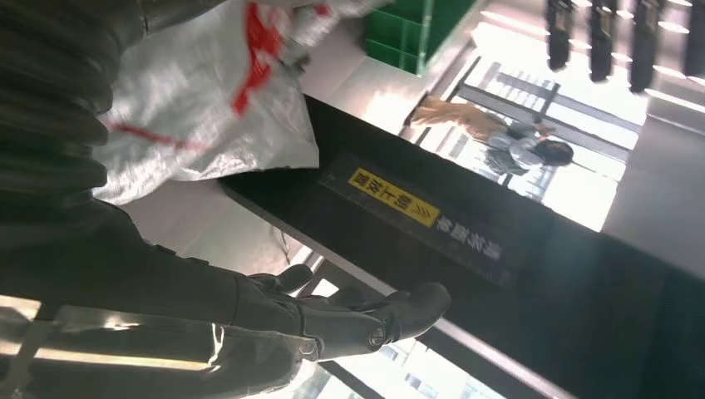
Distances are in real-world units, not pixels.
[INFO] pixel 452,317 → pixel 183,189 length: 24 centimeters
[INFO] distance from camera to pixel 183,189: 28 centimeters
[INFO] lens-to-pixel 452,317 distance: 28 centimeters
